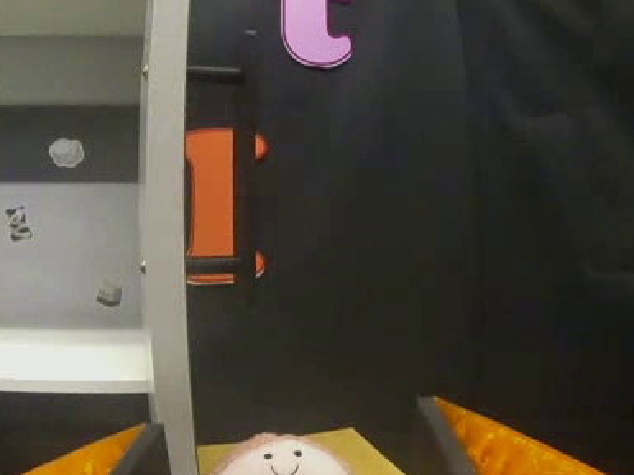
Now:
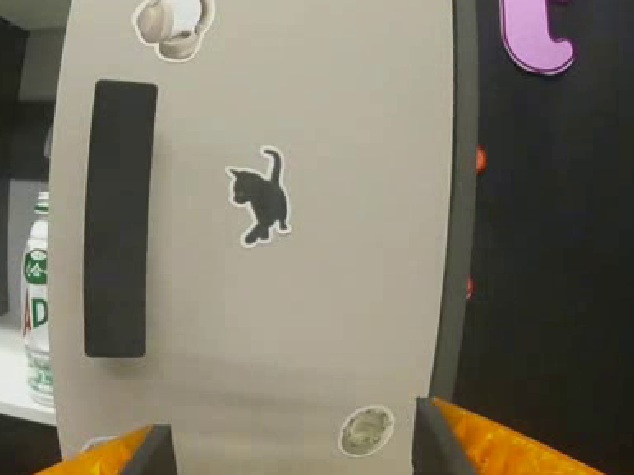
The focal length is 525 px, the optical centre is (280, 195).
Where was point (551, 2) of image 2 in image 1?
[331, 2]
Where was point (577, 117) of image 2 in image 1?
[354, 105]
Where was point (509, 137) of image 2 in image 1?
[286, 125]
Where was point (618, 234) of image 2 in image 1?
[399, 208]
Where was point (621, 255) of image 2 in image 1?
[404, 228]
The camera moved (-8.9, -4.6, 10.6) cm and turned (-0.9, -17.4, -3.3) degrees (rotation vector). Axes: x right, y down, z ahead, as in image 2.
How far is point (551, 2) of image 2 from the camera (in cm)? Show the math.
In image 1: (331, 2)
Lens distortion: too large to triangulate
Depth by eye ≈ 91.3 cm
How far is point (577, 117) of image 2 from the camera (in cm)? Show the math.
In image 1: (354, 105)
Lens distortion: too large to triangulate
Depth by eye ≈ 89.3 cm
